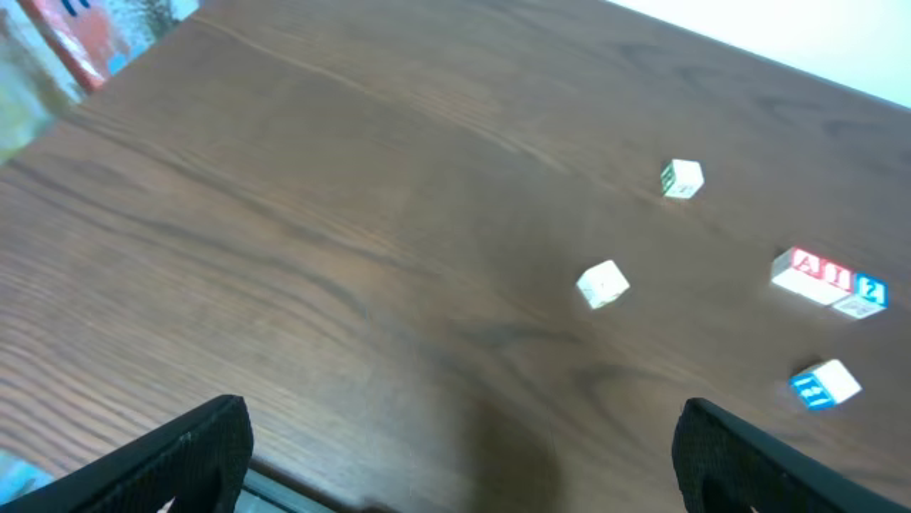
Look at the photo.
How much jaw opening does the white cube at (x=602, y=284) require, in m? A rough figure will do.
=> About 0.04 m.
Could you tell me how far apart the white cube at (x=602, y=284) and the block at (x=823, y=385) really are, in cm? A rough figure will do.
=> About 20 cm.
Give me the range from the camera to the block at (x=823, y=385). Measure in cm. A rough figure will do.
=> About 39 cm.
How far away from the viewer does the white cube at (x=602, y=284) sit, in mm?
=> About 423 mm.
